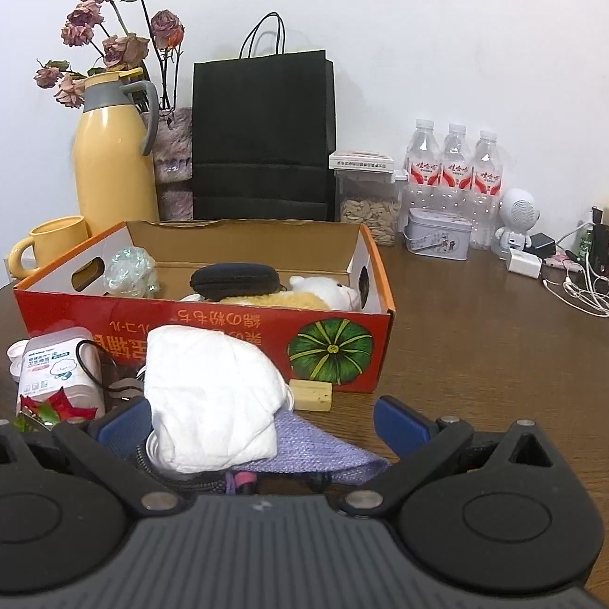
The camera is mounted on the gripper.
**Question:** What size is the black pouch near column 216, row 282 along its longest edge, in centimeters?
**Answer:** 7.1

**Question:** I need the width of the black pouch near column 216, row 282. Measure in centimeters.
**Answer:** 2.7

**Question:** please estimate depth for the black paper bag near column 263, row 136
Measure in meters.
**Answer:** 0.537

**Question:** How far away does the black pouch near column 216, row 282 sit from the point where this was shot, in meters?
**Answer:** 0.278

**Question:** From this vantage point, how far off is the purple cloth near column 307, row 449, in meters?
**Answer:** 0.171

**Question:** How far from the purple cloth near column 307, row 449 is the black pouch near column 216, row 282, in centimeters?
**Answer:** 15.6

